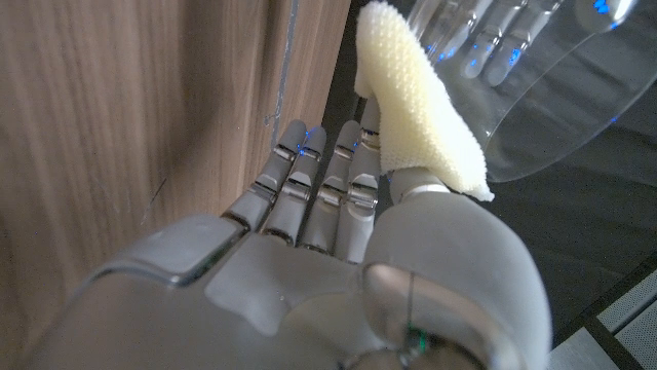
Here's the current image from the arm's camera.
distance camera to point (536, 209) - 21.7 inches
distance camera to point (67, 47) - 4.6 inches
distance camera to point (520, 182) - 21.2 inches
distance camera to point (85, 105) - 5.1 inches
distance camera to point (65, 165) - 5.2 inches
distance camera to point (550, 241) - 22.4 inches
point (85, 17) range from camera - 4.7 inches
